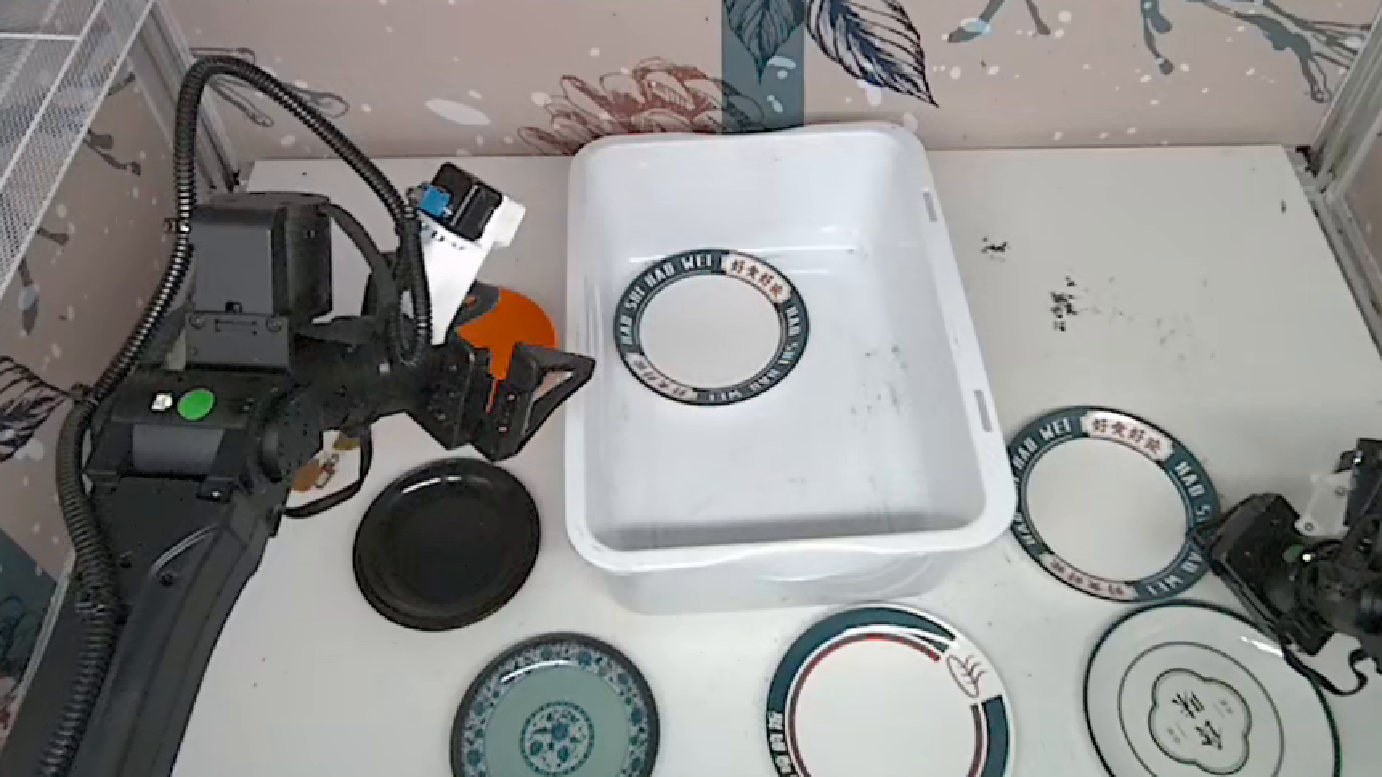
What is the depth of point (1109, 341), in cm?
109.6
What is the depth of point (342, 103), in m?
1.22
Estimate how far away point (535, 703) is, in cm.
86.9
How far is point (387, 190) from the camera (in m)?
0.62
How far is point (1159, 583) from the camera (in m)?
0.92
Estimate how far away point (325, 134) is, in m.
0.62
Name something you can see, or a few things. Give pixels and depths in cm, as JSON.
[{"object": "white plate black flower outline", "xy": [1199, 716], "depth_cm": 86.3}, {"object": "green patterned plate", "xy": [556, 740], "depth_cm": 85.5}, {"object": "white plastic bin", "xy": [777, 403], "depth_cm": 104.0}, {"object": "white plate green red rim", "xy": [890, 726], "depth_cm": 85.9}]
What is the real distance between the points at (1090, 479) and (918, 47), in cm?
46.2
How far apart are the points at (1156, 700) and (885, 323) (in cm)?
38.8
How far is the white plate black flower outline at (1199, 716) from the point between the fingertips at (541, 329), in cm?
56.6
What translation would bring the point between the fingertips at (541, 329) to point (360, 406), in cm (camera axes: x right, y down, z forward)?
-7.7, 3.4, -12.4
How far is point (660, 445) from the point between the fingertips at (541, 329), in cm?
30.3
